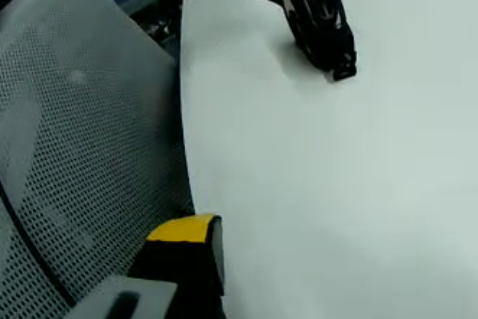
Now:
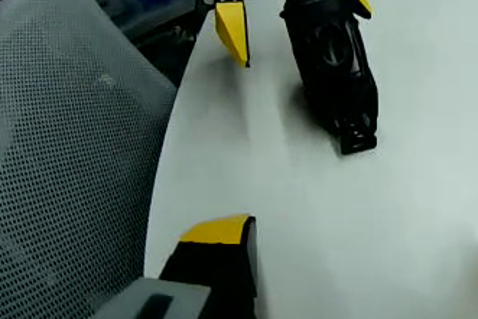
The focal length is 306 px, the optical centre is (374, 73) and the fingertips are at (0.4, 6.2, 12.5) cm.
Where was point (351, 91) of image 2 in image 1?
[336, 38]
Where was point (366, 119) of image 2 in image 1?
[348, 56]
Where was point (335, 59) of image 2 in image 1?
[328, 14]
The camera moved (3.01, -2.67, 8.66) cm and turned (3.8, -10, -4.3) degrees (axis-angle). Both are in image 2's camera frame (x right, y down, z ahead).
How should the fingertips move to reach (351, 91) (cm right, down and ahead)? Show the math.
Match in image 1: (336, 38)
Lens distortion: small
Corrected for the turn = (336, 38) rotated by (-3.8, 10, 4.3) degrees = (392, 58)
Disparity in x = 392 - 351 = 41 px
Pixels from centre = 392 - 374 = 18 px
Depth = (focal length × move right - pixels from centre × move ahead) / disparity = (306 × 3.01 - 18 × 8.66) / 41 = (921.06 - 155.88) / 41 = 765.18 / 41 = 18.7 cm
Right of the camera = (x - centre x) × depth / focal length = (351 - 374) × 18.7 / 306 = -1.4 cm
Down from the camera = (y - centre y) × depth / focal length = (91 - 73) × 18.7 / 306 = 1.1 cm
Offset = (right, down, depth) - fingertips = (-1.4, 1.1, 18.7) - (0.4, 6.2, 12.5) = (-1.8, -5.1, 6.2) cm
Is that point where the fingertips would close? no
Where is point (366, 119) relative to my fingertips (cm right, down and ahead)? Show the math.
Match in image 1: (348, 56)
Lens distortion: small
Corrected for the turn = (348, 56) rotated by (-3.8, 10, 4.3) degrees = (402, 76)
Disparity in y = 76 - 119 = -43 px
Pixels from centre = 76 - 73 = 3 px
Depth = (focal length × move down - pixels from centre × move ahead) / disparity = (306 × (-2.67) - 3 × 8.66) / (-43) = (-817.02 - 25.98) / (-43) = -843 / (-43) = 19.6 cm
Right of the camera = (x - centre x) × depth / focal length = (366 - 374) × 19.6 / 306 = -0.5 cm
Down from the camera = (y - centre y) × depth / focal length = (119 - 73) × 19.6 / 306 = 2.9 cm
Offset = (right, down, depth) - fingertips = (-0.5, 2.9, 19.6) - (0.4, 6.2, 12.5) = (-0.9, -3.3, 7.1) cm
Is that point where the fingertips would close? no
